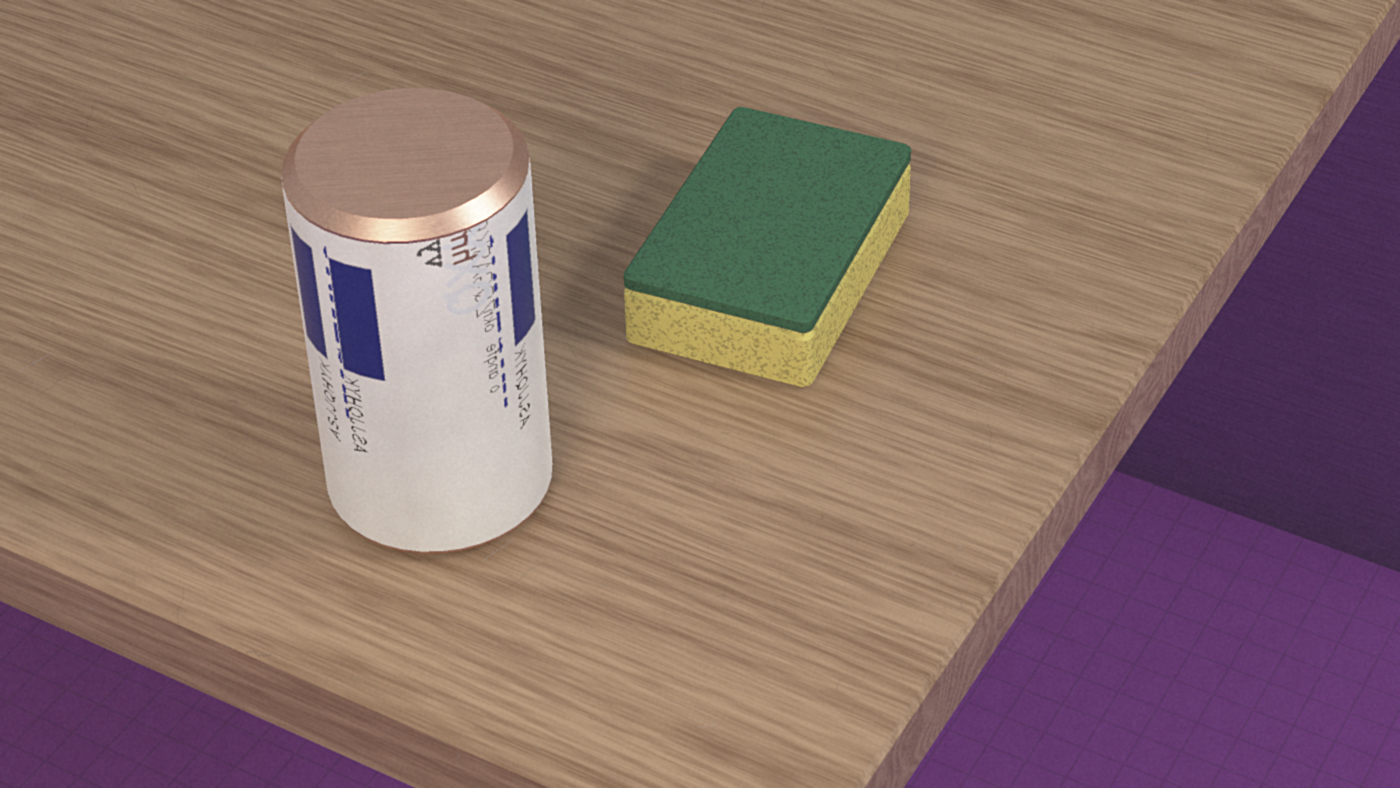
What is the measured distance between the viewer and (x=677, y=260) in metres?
0.849

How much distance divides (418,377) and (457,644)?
3.08 inches

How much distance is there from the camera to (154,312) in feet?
2.884

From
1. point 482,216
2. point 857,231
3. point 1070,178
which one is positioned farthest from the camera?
point 1070,178

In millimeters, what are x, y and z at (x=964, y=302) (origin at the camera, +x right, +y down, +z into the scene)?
(83, -29, 876)

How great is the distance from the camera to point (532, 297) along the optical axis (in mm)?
759

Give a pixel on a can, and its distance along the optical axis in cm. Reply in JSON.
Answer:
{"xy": [421, 316], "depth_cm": 73.2}

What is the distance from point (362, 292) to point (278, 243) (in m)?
0.184

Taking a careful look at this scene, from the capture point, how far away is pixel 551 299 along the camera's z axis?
2.889ft

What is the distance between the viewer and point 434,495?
776 mm

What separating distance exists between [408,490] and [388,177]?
0.096m

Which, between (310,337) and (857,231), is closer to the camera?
(310,337)

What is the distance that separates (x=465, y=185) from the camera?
2.380 ft

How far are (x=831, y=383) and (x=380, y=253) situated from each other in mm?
182

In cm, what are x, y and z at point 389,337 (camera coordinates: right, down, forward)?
(-8.2, -1.5, 73.7)

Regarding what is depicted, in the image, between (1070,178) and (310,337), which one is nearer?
(310,337)

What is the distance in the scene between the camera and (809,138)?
89.4 cm

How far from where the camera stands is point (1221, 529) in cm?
165.5
